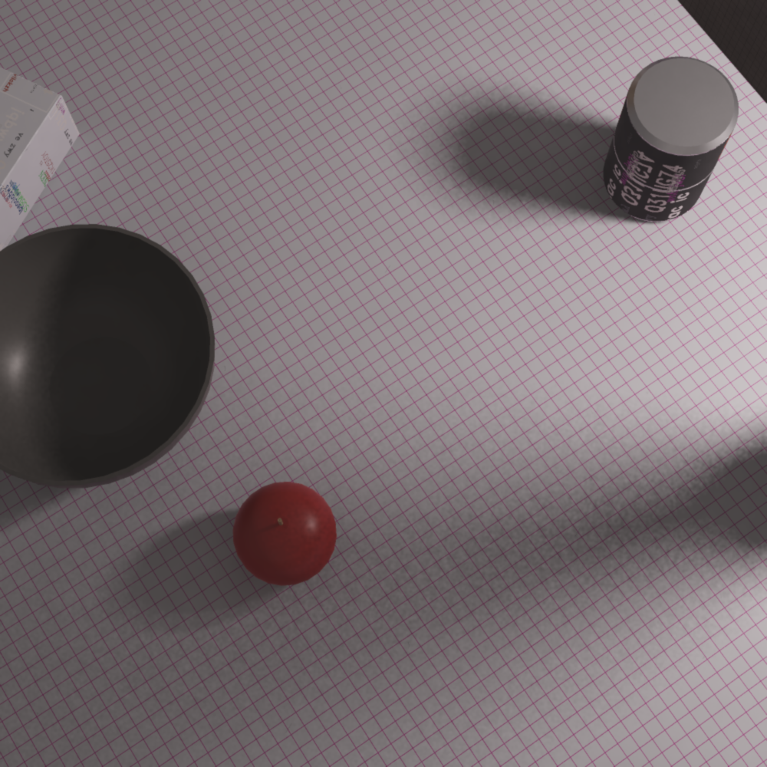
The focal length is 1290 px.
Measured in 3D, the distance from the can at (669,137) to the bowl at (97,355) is 41.9 cm.
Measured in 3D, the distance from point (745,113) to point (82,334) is 51.8 cm.
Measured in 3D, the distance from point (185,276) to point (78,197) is 15.3 cm.
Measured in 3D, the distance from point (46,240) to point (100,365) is 9.7 cm.
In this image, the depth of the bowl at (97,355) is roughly 91.3 cm.
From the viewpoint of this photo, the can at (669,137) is 84.4 cm away.
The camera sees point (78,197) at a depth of 95.6 cm.
